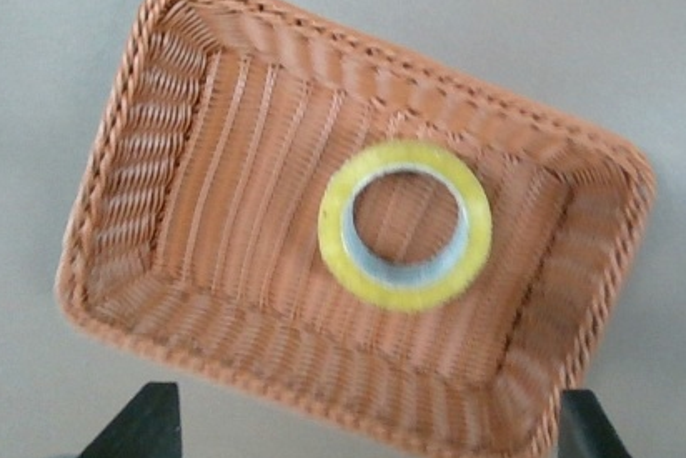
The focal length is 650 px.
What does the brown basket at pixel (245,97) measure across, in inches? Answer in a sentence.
The brown basket at pixel (245,97) has a width of 9.5 inches.
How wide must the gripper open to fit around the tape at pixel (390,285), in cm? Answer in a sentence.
The span of the tape at pixel (390,285) from edge to edge is 11.2 centimeters.
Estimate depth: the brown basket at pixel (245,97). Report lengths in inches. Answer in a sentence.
The camera is separated from the brown basket at pixel (245,97) by 18.0 inches.
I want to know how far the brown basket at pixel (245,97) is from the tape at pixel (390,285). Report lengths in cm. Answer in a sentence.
The distance separating the brown basket at pixel (245,97) and the tape at pixel (390,285) is roughly 16.8 centimeters.
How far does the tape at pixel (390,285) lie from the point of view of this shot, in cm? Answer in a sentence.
The tape at pixel (390,285) appears at a camera distance of 42.2 centimeters.
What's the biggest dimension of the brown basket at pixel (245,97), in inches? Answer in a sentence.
The estimate for the length of the brown basket at pixel (245,97) is 13.5 inches.
